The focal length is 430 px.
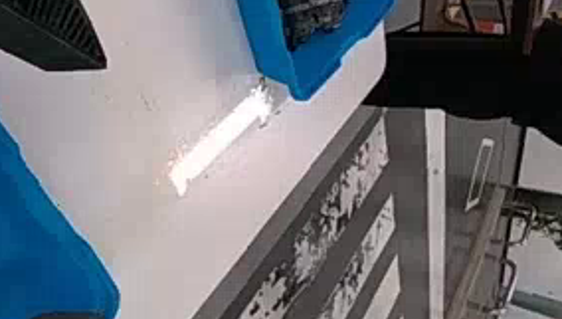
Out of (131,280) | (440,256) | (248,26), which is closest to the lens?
(131,280)

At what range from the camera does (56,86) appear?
35.7cm

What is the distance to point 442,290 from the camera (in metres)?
5.916

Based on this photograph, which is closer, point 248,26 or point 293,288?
point 248,26

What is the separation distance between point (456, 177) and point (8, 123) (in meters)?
5.305

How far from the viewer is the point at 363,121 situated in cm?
276.1

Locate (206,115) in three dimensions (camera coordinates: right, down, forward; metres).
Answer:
(-0.088, -0.051, 0.510)

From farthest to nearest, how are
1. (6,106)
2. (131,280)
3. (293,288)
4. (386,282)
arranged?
(386,282)
(293,288)
(131,280)
(6,106)

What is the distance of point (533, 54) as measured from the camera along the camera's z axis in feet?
4.272

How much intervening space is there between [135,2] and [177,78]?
0.283ft

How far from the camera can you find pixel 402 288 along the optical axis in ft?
13.814

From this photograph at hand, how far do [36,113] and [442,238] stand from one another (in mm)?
5471

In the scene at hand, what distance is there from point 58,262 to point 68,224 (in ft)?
0.154

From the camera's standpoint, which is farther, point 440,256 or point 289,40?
point 440,256

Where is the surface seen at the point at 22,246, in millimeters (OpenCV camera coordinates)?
(-215, 72, 342)

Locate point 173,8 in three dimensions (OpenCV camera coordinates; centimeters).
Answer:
(-11.1, -15.4, 44.5)

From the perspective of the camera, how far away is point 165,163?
0.468 metres

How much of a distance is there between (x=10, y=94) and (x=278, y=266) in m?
1.963

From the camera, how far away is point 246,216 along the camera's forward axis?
60.6 centimetres

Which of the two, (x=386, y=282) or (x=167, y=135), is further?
(x=386, y=282)

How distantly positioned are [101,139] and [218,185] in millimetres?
180

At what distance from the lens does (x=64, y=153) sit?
0.372 m

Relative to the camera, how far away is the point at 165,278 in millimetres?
494
